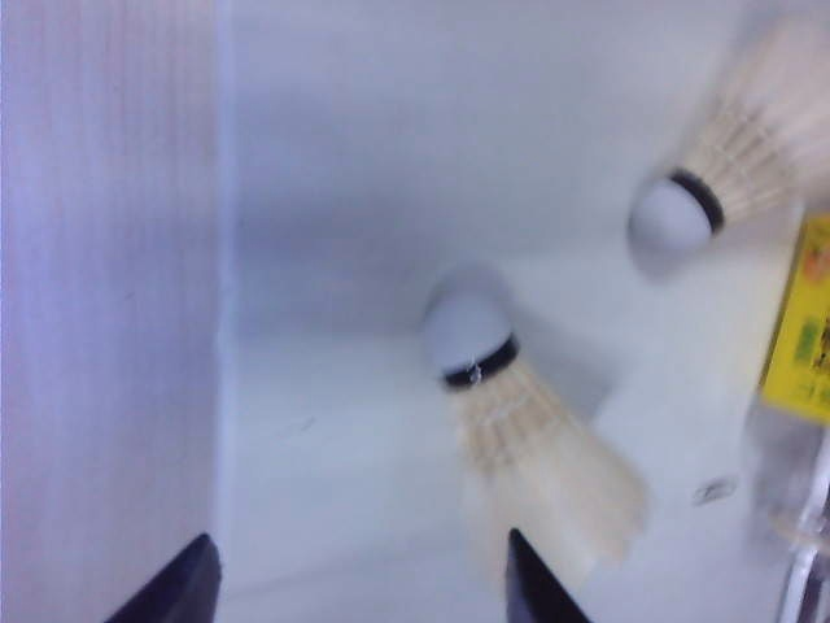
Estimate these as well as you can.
Input: State the gripper-frame displacement from the fingertips to the shuttlecock at pixel (759, 152). Report lengths in inches. A rough figure will do.
Output: 5 to the right, 1 up and 5 forward
Input: How big is the sideways gap from the hand to the yellow label at pixel (796, 377), and which way in inches? A rough figure will do.
Output: 6 to the right
Input: Advance the TCP 2.4in along its approach direction: would it remain short of the yellow label at pixel (796, 377)? True or false?
Output: True.
